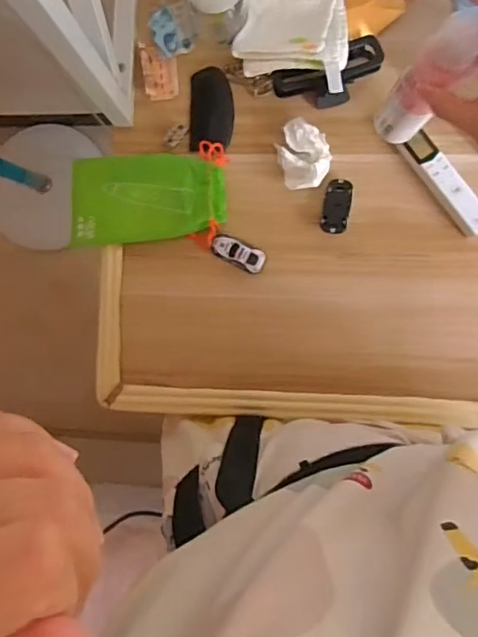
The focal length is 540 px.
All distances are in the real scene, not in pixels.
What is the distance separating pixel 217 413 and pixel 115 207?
0.900 ft

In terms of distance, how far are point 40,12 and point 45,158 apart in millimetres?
925

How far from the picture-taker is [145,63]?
62.1 centimetres

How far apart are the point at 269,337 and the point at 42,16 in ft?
1.39

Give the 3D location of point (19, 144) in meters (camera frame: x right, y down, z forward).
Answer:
(-0.519, -0.409, 1.208)

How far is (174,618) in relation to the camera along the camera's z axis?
31.9cm

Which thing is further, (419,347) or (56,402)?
(56,402)

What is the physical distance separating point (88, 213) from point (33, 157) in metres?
0.72

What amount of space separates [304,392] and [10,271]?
0.93m

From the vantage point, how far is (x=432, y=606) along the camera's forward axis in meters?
0.25

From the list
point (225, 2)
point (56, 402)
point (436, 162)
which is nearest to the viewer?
point (225, 2)

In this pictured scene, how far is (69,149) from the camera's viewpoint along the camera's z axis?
124.6 centimetres

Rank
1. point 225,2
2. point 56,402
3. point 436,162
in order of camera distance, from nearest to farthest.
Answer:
point 225,2, point 436,162, point 56,402

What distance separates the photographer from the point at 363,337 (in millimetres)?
646

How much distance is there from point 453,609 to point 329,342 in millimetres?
413

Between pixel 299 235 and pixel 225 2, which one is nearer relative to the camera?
pixel 225 2

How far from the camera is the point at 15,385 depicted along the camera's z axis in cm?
144.3

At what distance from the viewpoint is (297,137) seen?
0.60 metres

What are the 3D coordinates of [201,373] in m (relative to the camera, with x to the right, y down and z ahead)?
(-0.046, 0.065, 0.667)

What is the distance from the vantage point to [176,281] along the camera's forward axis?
65.6 centimetres

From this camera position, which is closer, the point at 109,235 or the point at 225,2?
the point at 225,2

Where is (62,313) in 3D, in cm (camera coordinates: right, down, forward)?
(-45.9, -1.4, 139.0)

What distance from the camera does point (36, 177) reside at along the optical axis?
1181 mm
